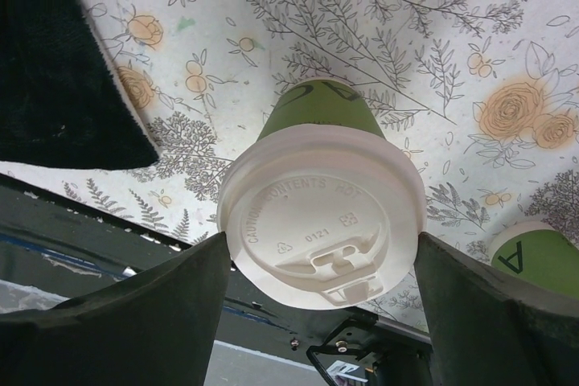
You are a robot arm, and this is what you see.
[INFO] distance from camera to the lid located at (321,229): 14 cm
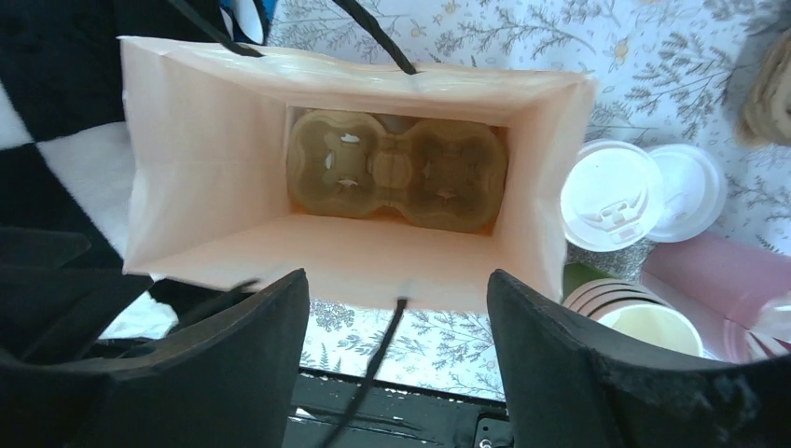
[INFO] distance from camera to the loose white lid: 38 cm
